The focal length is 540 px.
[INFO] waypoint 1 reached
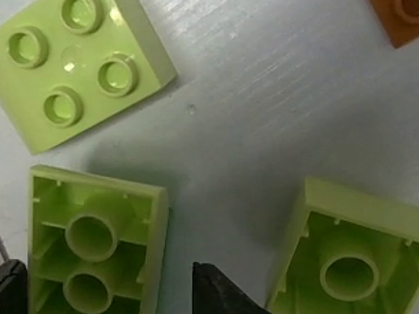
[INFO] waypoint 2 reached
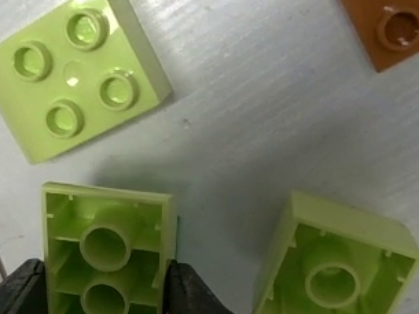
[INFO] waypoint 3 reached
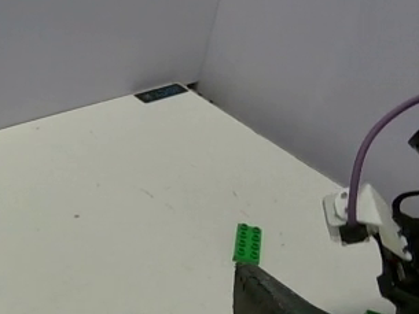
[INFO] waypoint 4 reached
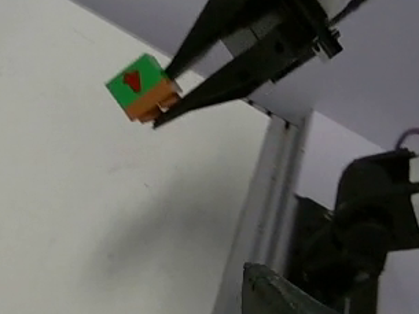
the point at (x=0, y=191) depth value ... 45 cm
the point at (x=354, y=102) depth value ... 77 cm
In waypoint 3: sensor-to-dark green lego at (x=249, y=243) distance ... 68 cm
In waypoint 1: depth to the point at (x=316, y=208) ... 13 cm
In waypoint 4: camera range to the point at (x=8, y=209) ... 45 cm
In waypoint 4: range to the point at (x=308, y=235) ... 60 cm
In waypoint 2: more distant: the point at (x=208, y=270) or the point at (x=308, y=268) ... The point at (x=208, y=270)
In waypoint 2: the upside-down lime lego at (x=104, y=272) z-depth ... 13 cm
